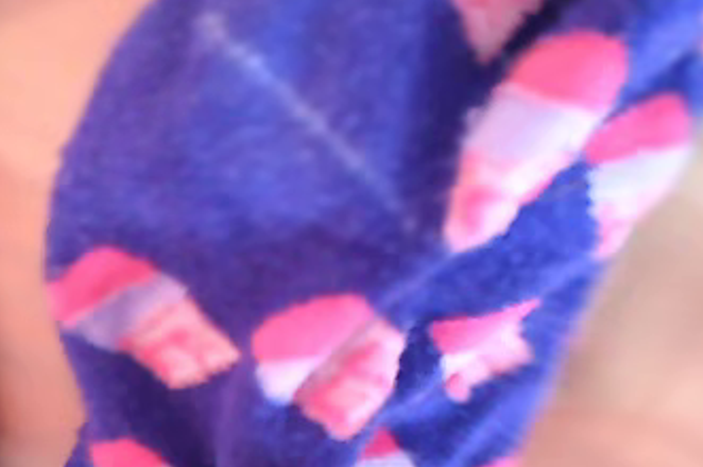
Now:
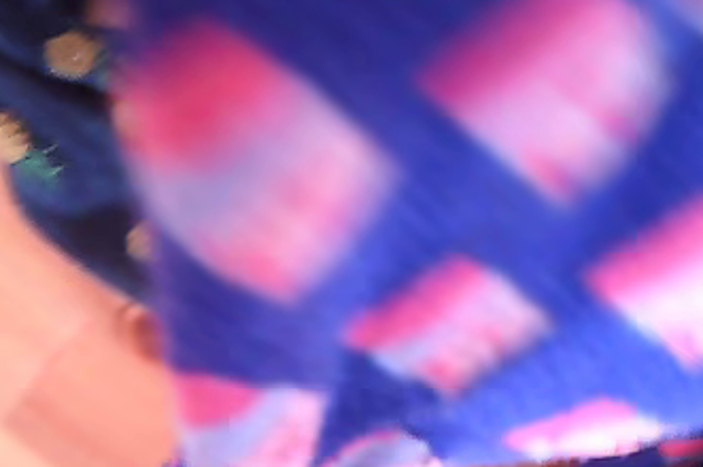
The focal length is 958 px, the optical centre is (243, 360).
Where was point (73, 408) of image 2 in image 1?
out of view
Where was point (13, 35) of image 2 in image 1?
out of view
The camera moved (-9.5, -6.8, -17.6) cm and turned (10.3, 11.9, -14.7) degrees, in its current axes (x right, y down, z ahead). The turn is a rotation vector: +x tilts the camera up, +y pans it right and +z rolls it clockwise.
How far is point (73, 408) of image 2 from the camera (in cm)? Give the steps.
Match in image 1: out of view, so can't triangulate
Depth by eye ≈ 31.7 cm
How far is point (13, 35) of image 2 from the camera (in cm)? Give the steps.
Match in image 1: out of view, so can't triangulate
Depth by eye ≈ 26.9 cm
